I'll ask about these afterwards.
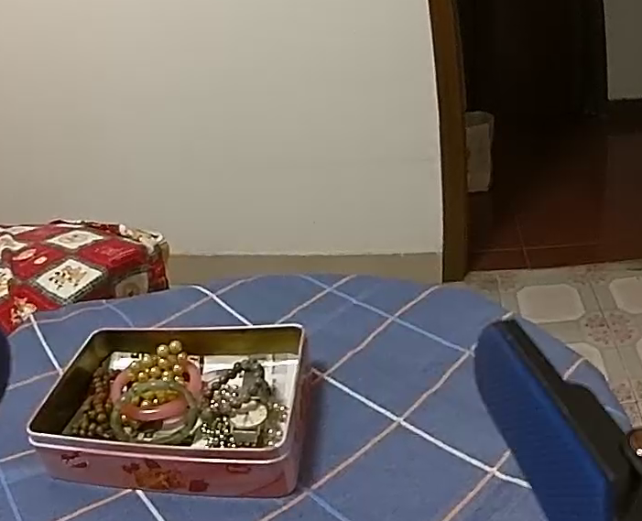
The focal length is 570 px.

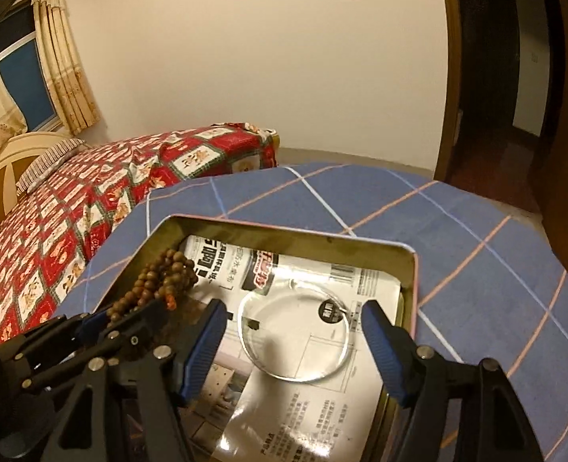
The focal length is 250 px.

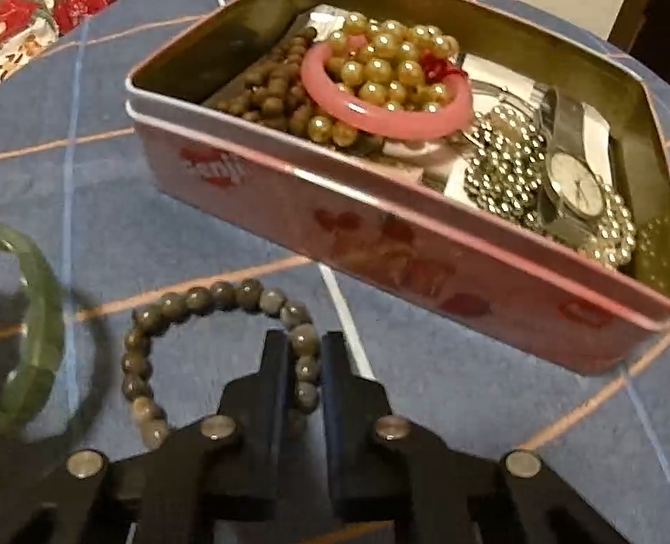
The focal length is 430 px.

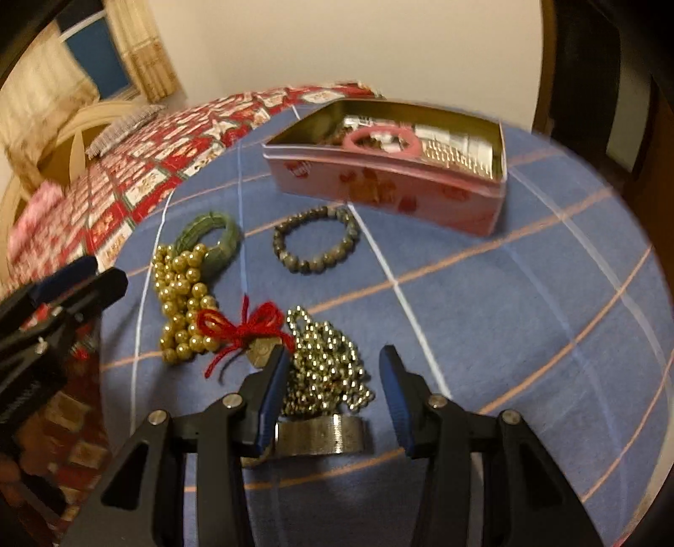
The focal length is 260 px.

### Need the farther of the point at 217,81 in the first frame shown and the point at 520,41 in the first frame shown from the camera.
point at 520,41 in the first frame shown

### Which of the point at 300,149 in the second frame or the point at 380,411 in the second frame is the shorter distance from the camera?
point at 380,411 in the second frame

